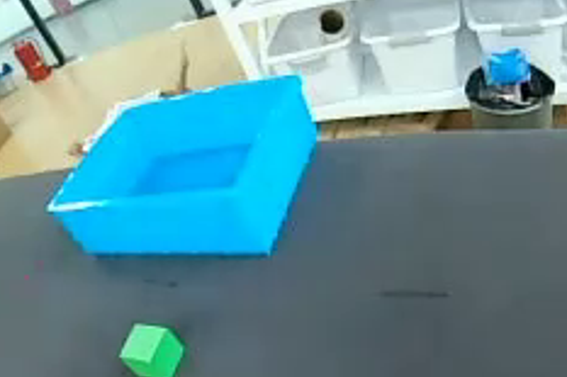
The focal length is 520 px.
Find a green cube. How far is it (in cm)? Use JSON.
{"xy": [154, 349], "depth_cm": 35.4}
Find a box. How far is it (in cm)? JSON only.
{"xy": [193, 173], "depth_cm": 54.0}
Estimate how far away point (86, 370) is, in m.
0.407
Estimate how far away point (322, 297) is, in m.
0.365
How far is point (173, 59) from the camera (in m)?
2.925
